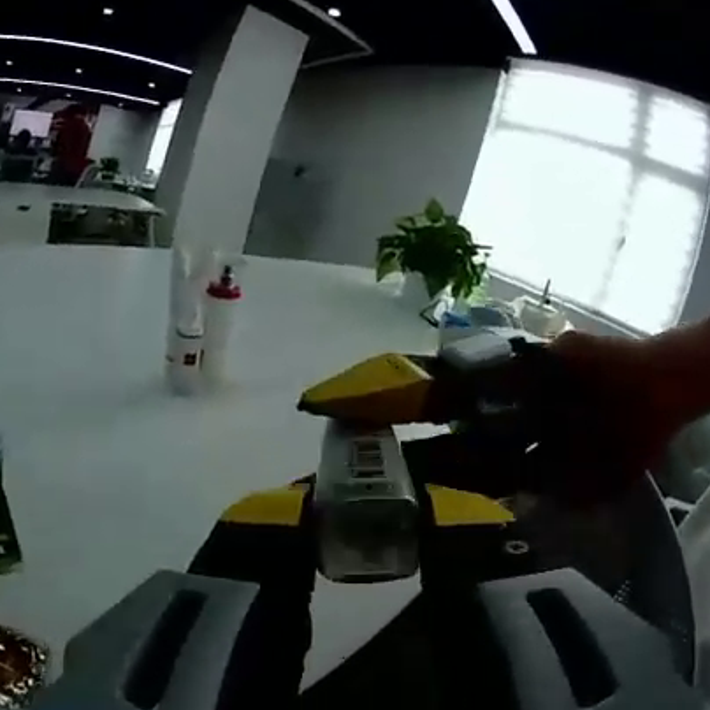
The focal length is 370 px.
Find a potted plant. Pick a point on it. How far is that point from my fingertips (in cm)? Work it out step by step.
Where the fingertips would meet: at (354, 459), depth ~ 12.4 cm
Potted plant: at (433, 248), depth ~ 120.5 cm
Forward = object depth - fingertip depth = 120.5 - 12.4 = 108.1 cm
Right of the fingertips ~ 23.9 cm
Down from the fingertips ~ -27.3 cm
Total distance = sqrt(forward**2 + right**2 + down**2) = sqrt(108.1**2 + 23.9**2 + (-27.3)**2) = 114.0 cm
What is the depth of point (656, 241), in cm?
186.0
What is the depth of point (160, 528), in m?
0.225
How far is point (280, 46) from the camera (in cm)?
243.7
